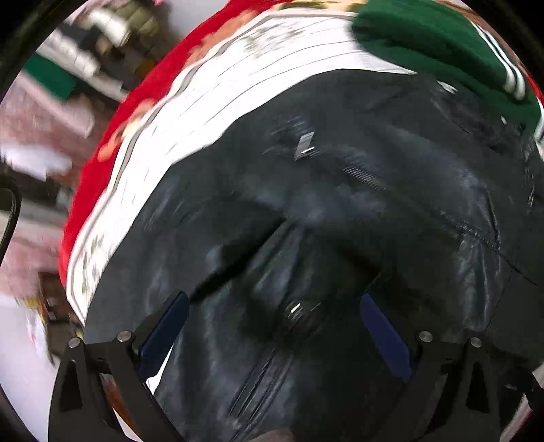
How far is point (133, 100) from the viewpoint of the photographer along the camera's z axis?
336 millimetres

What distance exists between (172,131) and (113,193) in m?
0.158

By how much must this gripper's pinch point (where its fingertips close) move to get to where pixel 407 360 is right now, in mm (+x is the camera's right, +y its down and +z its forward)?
(50, 14, -78)

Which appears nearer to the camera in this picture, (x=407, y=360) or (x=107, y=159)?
(x=407, y=360)

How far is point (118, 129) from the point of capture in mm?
331

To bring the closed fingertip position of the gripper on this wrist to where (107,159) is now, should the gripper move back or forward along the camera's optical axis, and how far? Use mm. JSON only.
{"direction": "forward", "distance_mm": 187}

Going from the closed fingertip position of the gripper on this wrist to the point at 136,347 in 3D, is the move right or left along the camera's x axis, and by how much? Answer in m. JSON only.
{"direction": "left", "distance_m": 0.053}

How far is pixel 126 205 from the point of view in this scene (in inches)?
10.48

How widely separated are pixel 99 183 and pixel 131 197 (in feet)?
0.487

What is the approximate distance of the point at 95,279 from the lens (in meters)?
0.256

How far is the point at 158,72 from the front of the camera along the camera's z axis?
34.0cm

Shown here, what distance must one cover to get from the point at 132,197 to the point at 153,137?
108mm

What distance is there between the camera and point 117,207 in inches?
10.80

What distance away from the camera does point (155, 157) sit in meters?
0.269

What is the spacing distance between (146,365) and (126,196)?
0.974 feet

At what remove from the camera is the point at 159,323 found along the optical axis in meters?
0.077

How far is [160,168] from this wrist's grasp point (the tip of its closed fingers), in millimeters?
233

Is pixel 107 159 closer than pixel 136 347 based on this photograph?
No

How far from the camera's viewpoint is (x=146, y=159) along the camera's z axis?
0.275 m

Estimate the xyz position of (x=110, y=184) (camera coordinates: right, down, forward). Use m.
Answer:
(-0.302, -0.081, 0.298)

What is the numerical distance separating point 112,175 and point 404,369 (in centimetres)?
45.5

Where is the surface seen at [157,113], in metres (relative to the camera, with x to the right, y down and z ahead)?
(-0.211, -0.212, 0.303)

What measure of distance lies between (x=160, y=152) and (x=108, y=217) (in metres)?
0.149

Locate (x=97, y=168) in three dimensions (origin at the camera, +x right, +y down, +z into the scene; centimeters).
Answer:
(-37.5, -12.6, 31.7)
